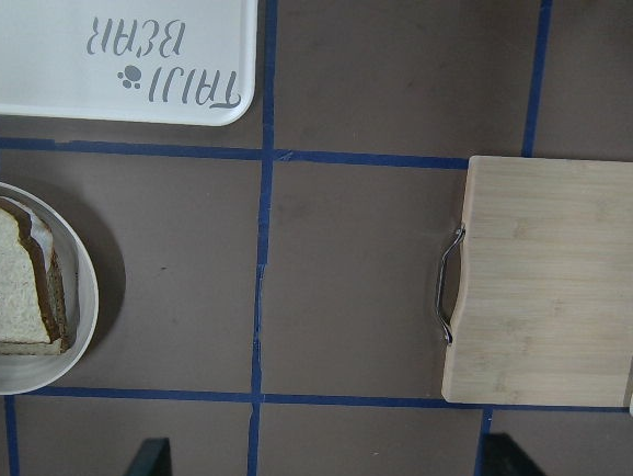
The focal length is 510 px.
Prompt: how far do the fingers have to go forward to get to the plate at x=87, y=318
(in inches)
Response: The plate at x=87, y=318: 12.3 in.

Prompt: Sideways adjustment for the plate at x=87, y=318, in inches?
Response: My estimate is 7.8 in to the left.

